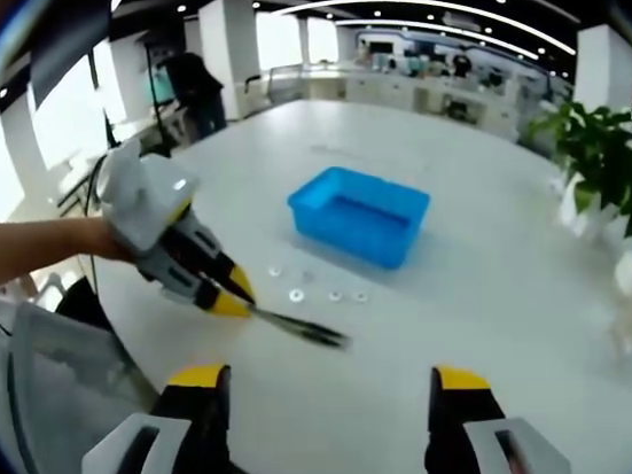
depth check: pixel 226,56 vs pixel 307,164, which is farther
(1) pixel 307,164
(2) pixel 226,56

2

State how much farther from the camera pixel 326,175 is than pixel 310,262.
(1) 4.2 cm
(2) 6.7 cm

2

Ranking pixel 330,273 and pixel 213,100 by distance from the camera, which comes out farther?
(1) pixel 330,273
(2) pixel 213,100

2

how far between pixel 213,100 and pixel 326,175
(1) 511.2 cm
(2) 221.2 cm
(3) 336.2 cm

2

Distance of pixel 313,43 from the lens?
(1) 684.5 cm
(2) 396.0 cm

2

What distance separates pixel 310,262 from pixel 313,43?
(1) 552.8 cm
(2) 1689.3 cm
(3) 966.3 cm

1

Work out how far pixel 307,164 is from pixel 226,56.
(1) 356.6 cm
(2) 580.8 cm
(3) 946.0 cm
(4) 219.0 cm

1

